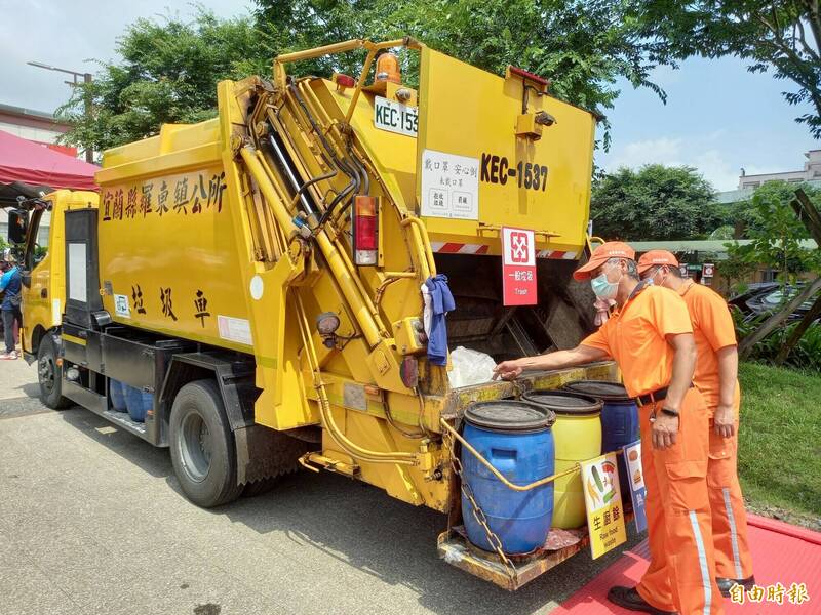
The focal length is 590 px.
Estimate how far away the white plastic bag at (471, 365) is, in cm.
332.6
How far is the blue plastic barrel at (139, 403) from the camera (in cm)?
493.4
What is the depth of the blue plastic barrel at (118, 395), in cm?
516.0
